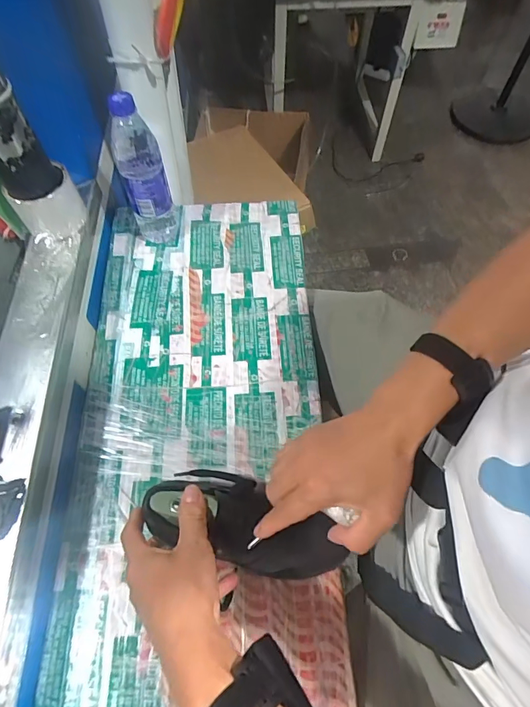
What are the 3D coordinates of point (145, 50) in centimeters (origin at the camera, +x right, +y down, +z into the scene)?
(-15.7, -39.7, 54.8)

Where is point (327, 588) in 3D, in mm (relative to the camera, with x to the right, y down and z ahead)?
(68, 257, 456)

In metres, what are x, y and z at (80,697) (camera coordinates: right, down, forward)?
(-0.181, 0.337, 0.409)

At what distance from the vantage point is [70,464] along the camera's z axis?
20.71 inches

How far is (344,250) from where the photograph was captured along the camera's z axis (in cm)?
165.9

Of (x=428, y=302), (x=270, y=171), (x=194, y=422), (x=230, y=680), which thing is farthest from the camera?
(x=428, y=302)

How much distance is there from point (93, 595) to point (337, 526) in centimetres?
28.8

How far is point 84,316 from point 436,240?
1394 mm

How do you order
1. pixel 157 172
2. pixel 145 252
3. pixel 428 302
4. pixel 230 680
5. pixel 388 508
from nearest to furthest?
pixel 230 680, pixel 388 508, pixel 157 172, pixel 145 252, pixel 428 302

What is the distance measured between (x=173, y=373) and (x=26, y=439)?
0.193 meters

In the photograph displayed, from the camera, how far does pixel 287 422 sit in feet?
1.794

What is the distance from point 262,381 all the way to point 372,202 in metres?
1.407

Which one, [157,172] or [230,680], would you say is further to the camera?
[157,172]

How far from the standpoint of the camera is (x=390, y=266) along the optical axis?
156.0 cm

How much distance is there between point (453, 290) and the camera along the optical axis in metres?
1.532

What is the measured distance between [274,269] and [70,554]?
473 millimetres

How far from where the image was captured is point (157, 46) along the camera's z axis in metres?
0.574

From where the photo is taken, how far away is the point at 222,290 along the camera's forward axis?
0.646 m

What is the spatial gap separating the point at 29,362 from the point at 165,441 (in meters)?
0.189

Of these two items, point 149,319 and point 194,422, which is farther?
point 149,319

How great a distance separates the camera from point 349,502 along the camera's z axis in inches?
13.51

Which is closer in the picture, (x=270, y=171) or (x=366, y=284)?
(x=270, y=171)

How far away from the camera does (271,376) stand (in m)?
0.577
